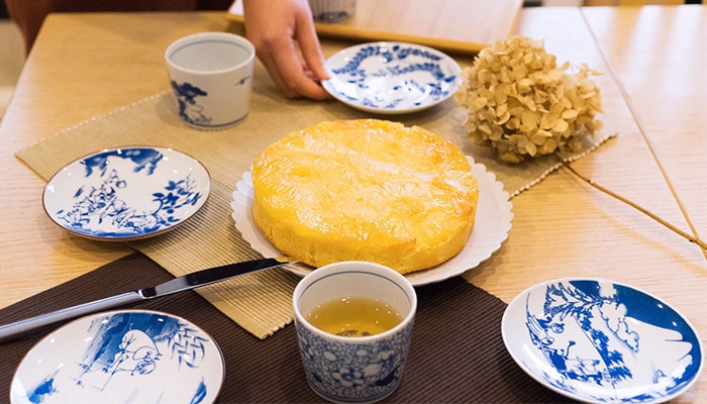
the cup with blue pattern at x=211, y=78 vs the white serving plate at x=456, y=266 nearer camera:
white serving plate
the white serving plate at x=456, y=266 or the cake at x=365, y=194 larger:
white serving plate
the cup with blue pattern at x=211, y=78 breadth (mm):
77
